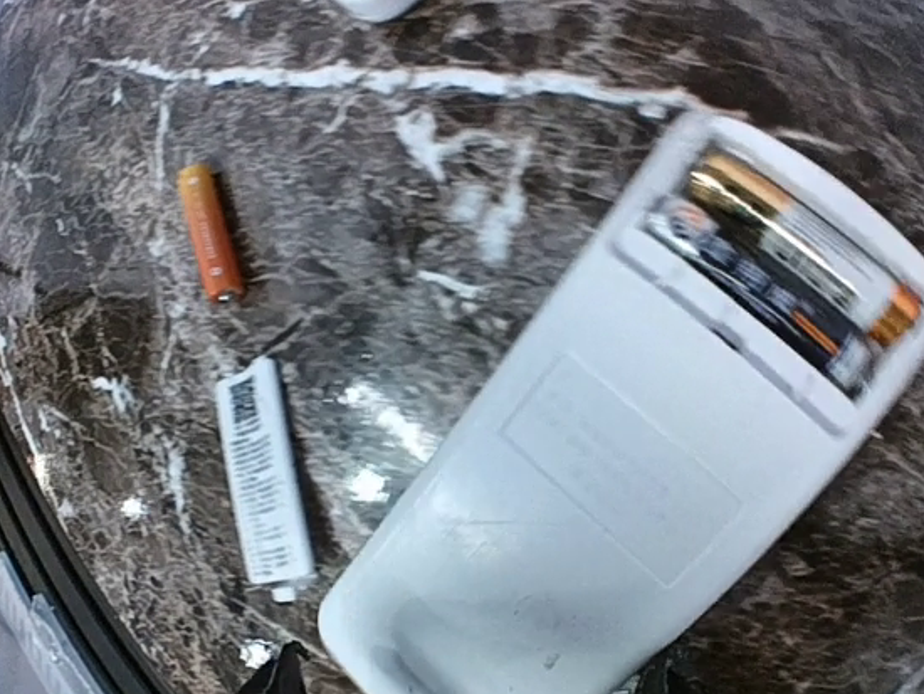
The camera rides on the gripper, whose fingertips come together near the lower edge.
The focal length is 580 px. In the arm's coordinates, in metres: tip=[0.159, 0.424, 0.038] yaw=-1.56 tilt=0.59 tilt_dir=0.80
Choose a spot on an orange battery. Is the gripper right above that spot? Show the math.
Orange battery: pixel (220, 274)
Spot straight below the gripper: (478, 680)
Error right in the image ≈ -0.077 m
Error up in the image ≈ 0.083 m
Image right, in the arm's axes = (cos(yaw), sin(yaw)) = (cos(-1.56), sin(-1.56)) = (0.011, -1.000)
Image up, in the arm's axes = (-sin(yaw), cos(yaw)) = (1.000, 0.011)
Move = error right × image right + error up × image up = -0.077 × (0.011, -1.000) + 0.083 × (1.000, 0.011) = (0.082, 0.078) m
Goal = tip + move = (0.159, 0.424) + (0.082, 0.078) = (0.241, 0.502) m
Length of the move = √(0.082² + 0.078²) = 0.113 m
Lined up (within 0.02 m)? 0.113 ≥ 0.02, so no
